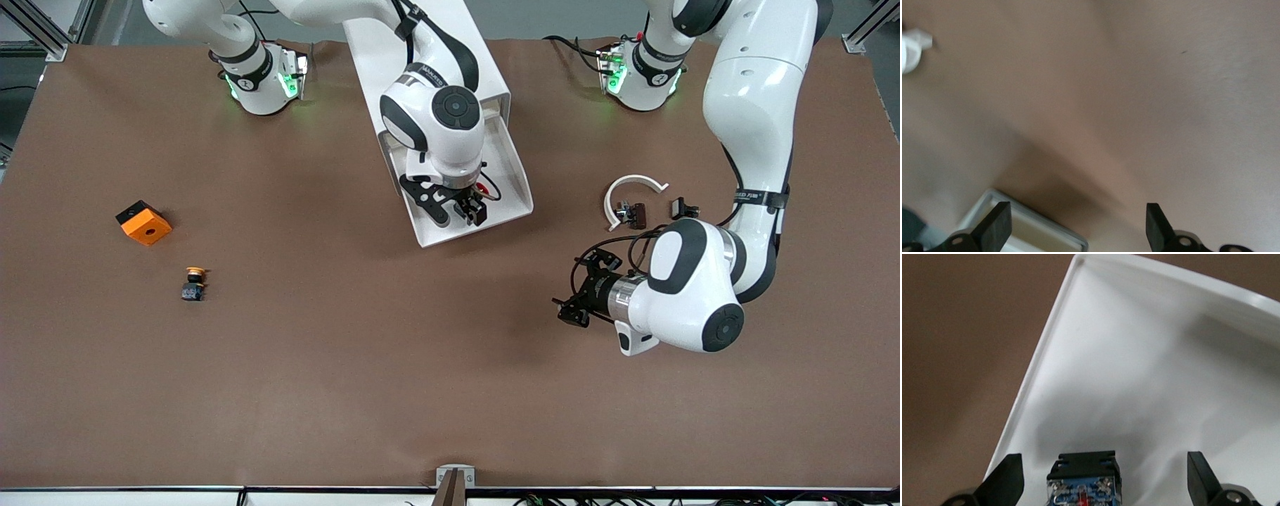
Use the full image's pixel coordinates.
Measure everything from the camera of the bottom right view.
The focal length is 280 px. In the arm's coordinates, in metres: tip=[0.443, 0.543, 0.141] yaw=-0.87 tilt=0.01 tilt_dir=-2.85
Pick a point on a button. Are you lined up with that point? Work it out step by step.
Button: pixel (1083, 496)
Where the gripper would land: (1108, 426)
Offset right in the image: about -0.014 m
Offset up in the image: about -0.026 m
Image right, in the arm's axes = (cos(yaw), sin(yaw)) = (cos(-0.87), sin(-0.87)) = (0.645, -0.764)
Image up, in the arm's axes = (-sin(yaw), cos(yaw)) = (0.764, 0.645)
Move = offset right * image right + offset up * image up = -0.014 * (0.645, -0.764) + (-0.026) * (0.764, 0.645) = (-0.029, -0.006) m
Goal = tip + move = (0.443, 0.543) + (-0.029, -0.006) = (0.414, 0.537) m
Distance to move = sqrt((-0.029)^2 + (-0.006)^2) = 0.030 m
Lined up (within 0.02 m)? 0.030 >= 0.02, so no
